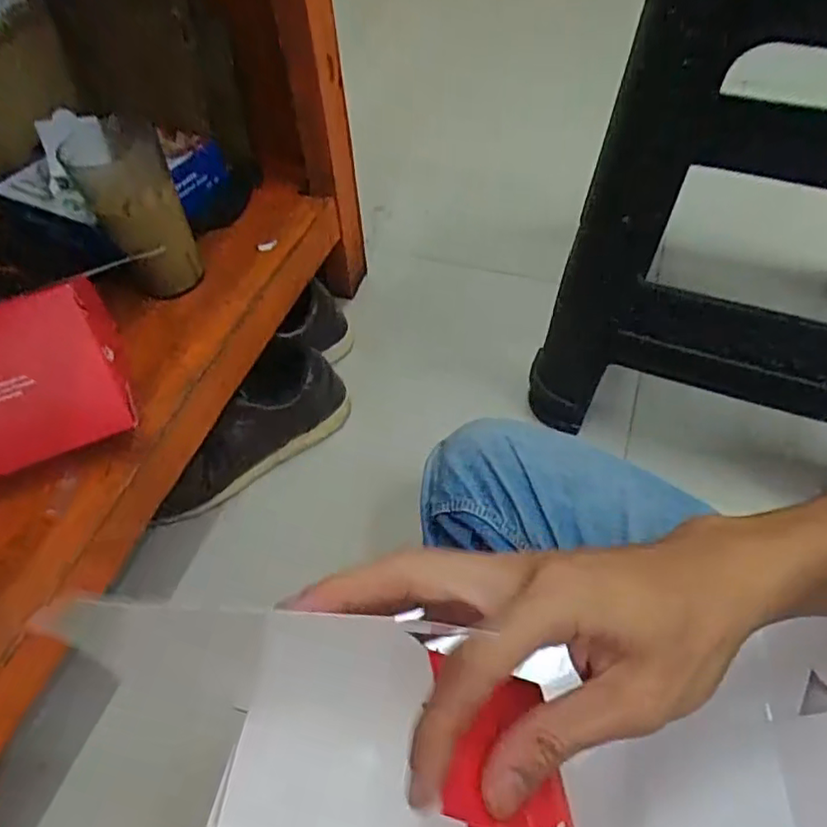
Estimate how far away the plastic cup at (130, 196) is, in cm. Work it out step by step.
Opposite edges: (86, 123), (194, 288)
True span ≈ 16.7 cm
Apparent span = √((194 - 86)² + (288 - 123)²) = 197 px
Focal length ≈ 640 px
Depth = focal length · true span / apparent span = 640 · 16.7 / 197 = 54.3 cm
